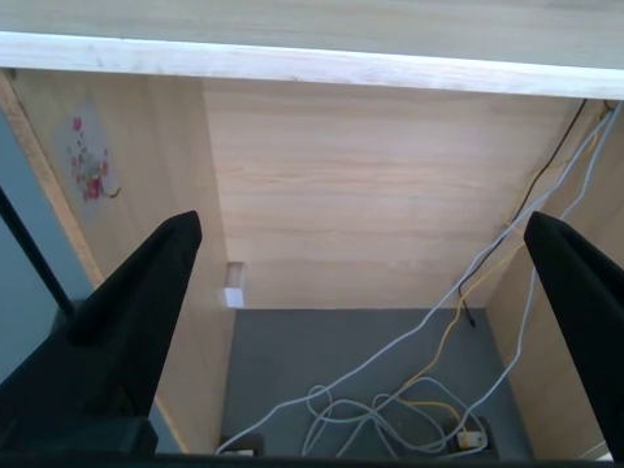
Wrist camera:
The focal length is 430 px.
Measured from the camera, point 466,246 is 1.068 m away.
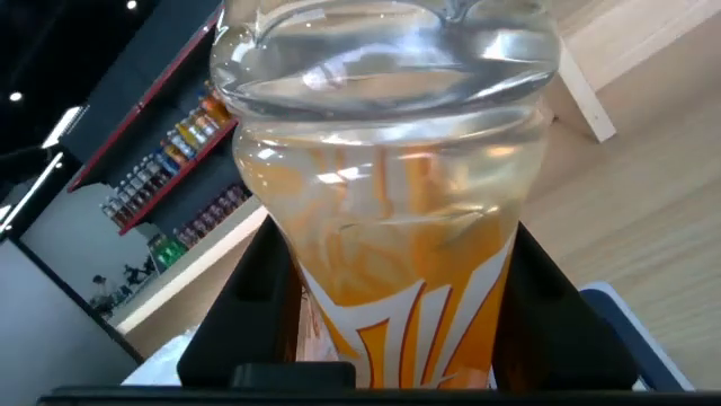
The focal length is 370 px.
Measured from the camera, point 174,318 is 0.682 m away.
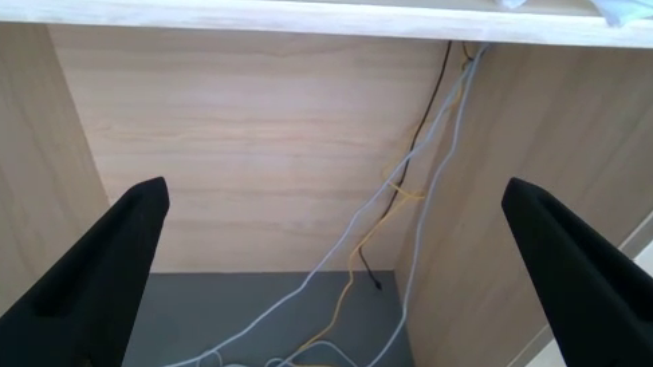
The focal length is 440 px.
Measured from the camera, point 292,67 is 0.832 m away.
